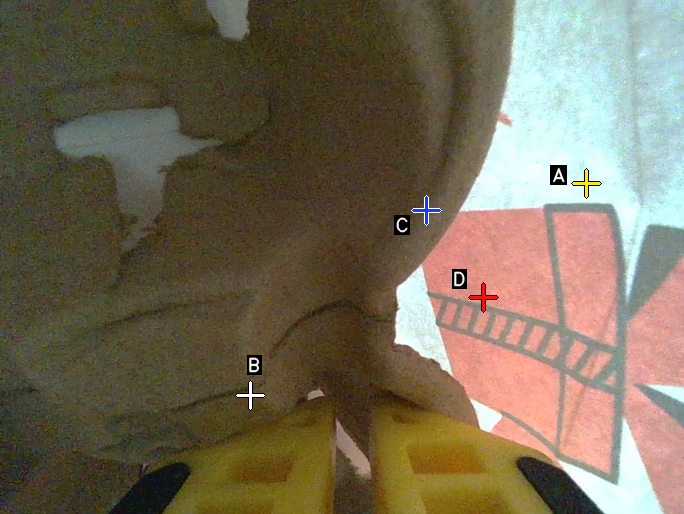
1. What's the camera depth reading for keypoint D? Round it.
It's roughly 13 centimetres from the lens.
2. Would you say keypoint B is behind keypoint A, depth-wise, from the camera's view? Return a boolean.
False
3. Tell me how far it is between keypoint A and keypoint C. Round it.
Just about 8 centimetres.
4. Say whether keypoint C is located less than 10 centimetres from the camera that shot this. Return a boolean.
True
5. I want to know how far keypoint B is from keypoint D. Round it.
8 centimetres or so.
